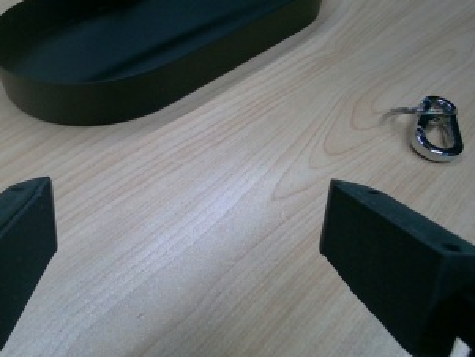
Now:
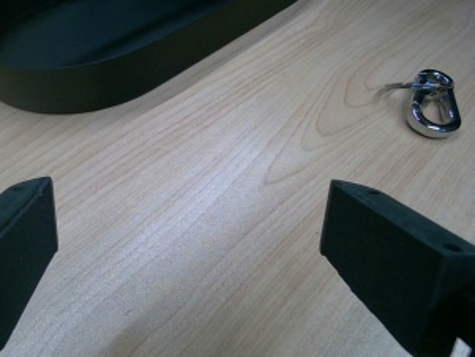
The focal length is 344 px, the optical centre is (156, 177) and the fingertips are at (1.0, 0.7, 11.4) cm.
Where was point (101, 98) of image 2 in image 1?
[118, 112]
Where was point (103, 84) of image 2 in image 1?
[120, 99]
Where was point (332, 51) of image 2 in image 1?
[340, 75]
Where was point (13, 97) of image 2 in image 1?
[34, 108]
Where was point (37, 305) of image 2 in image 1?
[53, 305]
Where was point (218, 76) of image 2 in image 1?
[231, 95]
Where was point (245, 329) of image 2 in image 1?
[251, 336]
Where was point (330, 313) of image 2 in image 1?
[333, 324]
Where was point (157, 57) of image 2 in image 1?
[172, 76]
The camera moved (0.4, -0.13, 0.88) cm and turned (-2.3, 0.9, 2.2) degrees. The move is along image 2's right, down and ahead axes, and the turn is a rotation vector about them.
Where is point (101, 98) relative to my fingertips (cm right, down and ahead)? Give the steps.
In image 1: (118, 112)
Lens distortion: small
Corrected for the turn = (118, 112) rotated by (2.3, -0.9, -2.2) degrees = (109, 99)
Parallax in x = 109 - 101 = 8 px, too small to triangulate
Estimated depth: about 19.5 cm
Right of the camera = (x - centre x) * depth / focal length = (101 - 156) * 19.5 / 344 = -3.1 cm
Down from the camera = (y - centre y) * depth / focal length = (98 - 177) * 19.5 / 344 = -4.5 cm
Offset = (right, down, depth) - fingertips = (-3.1, -4.5, 19.5) - (1.0, 0.7, 11.4) = (-4.1, -5.2, 8.1) cm
If I closed now, would that point be between the fingertips? no
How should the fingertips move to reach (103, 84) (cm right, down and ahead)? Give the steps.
In image 1: (120, 99)
Lens distortion: small
Corrected for the turn = (120, 99) rotated by (2.3, -0.9, -2.2) degrees = (111, 86)
Parallax in x = 111 - 103 = 8 px, too small to triangulate
Estimated depth: about 18.9 cm
Right of the camera = (x - centre x) * depth / focal length = (103 - 156) * 18.9 / 344 = -2.9 cm
Down from the camera = (y - centre y) * depth / focal length = (84 - 177) * 18.9 / 344 = -5.1 cm
Offset = (right, down, depth) - fingertips = (-2.9, -5.1, 18.9) - (1.0, 0.7, 11.4) = (-3.9, -5.8, 7.5) cm
If I closed now, would that point be between the fingertips? no
